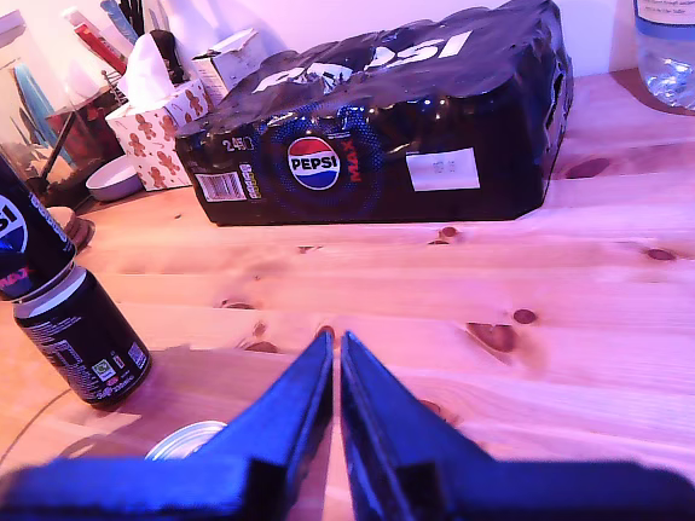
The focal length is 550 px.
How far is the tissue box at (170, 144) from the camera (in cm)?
79.9
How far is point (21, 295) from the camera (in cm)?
40.1
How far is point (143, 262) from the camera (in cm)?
65.8
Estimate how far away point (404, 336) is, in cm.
40.9
